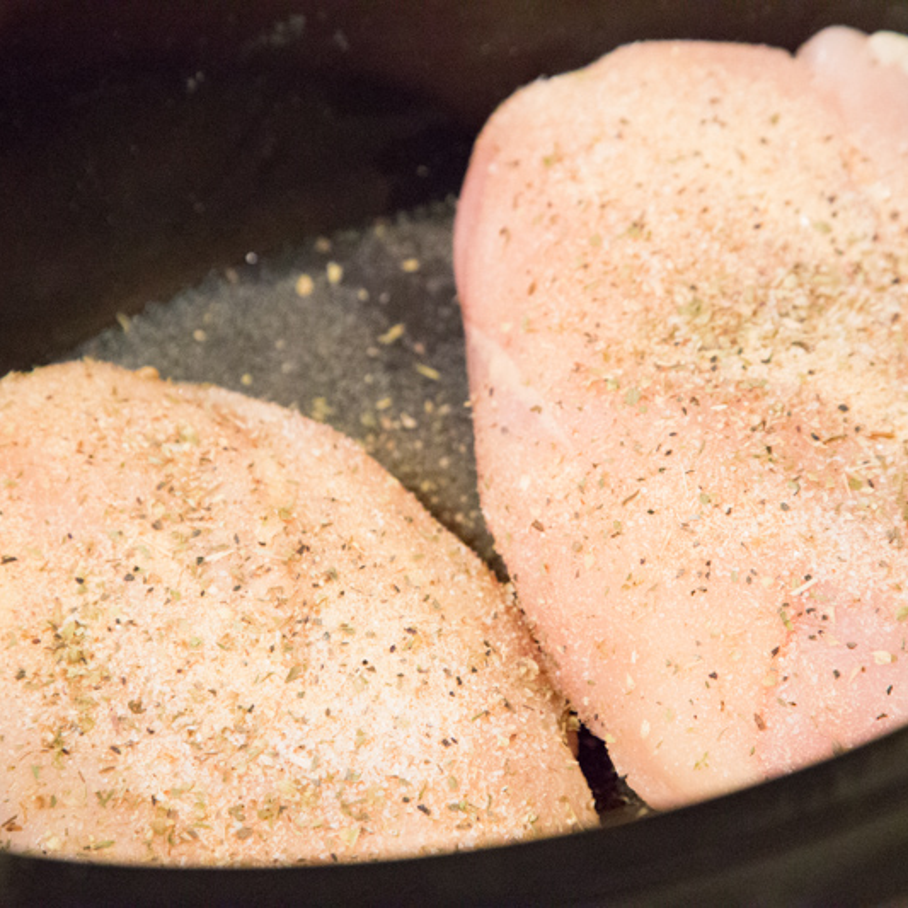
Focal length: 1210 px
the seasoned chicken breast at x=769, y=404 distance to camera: 24.6 cm
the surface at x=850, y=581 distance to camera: 23.0 cm
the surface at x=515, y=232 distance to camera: 28.1 cm
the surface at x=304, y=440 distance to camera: 26.8 cm
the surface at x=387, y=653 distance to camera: 23.4 cm
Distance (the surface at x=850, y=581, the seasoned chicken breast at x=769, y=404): 4.0 cm
